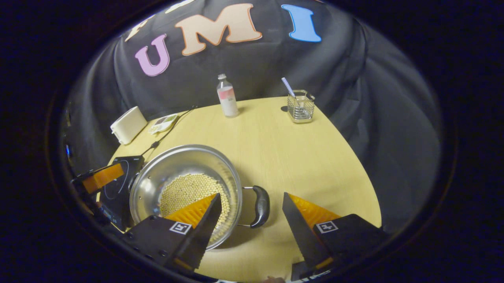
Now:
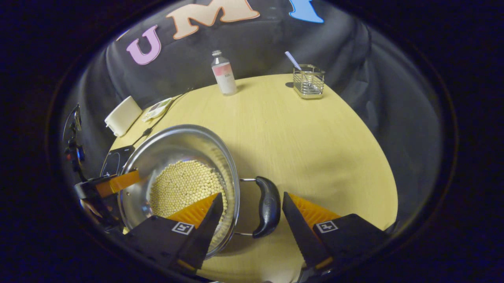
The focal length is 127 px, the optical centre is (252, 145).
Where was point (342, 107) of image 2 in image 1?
[329, 128]
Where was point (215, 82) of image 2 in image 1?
[218, 103]
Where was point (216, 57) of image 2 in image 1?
[221, 81]
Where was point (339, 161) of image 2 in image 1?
[321, 176]
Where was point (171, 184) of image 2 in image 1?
[180, 192]
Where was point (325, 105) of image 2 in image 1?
[313, 129]
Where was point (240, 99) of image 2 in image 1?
[240, 121]
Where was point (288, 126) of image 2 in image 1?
[280, 147]
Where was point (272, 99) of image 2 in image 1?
[268, 122]
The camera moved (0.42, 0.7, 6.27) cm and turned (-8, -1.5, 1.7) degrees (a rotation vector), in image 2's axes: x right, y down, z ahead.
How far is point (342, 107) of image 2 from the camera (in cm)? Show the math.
Match in image 1: (329, 128)
Lens distortion: too large to triangulate
Depth ~ 29.8 cm
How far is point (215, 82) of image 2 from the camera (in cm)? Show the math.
Match in image 1: (218, 103)
Lens distortion: too large to triangulate
Depth ~ 54.3 cm
